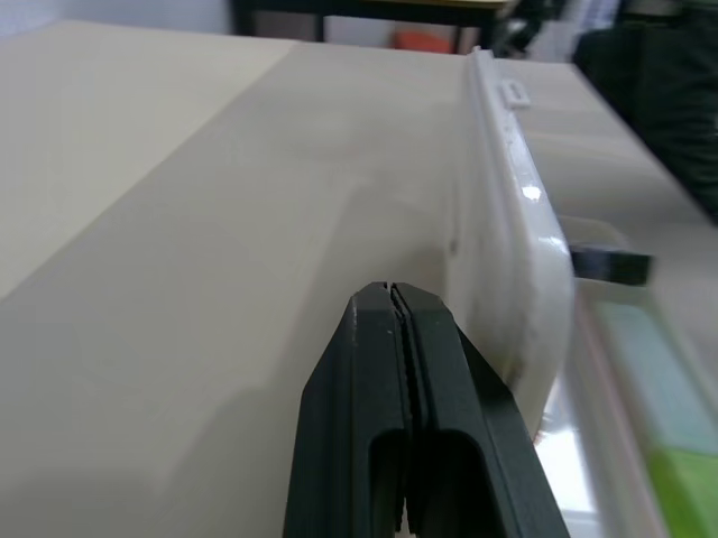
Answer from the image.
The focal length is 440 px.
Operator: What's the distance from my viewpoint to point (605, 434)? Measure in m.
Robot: 0.168 m
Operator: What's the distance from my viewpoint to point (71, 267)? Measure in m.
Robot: 0.240 m
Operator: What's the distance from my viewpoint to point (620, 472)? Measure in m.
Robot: 0.156 m
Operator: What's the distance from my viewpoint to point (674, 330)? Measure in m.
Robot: 0.217 m
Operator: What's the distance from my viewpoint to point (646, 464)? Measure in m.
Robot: 0.158 m
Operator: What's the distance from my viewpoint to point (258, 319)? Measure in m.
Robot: 0.211 m
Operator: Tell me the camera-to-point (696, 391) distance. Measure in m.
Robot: 0.190 m
